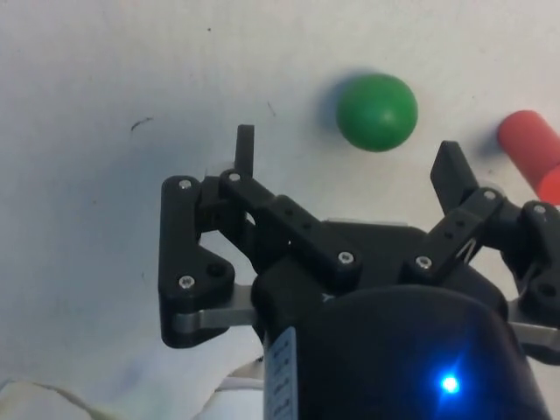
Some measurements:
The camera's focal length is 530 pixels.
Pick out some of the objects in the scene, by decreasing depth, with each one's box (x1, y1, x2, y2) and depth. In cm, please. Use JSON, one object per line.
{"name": "red cylinder", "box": [498, 110, 560, 206], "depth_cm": 30.6}
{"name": "green ball", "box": [336, 74, 417, 151], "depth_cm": 28.0}

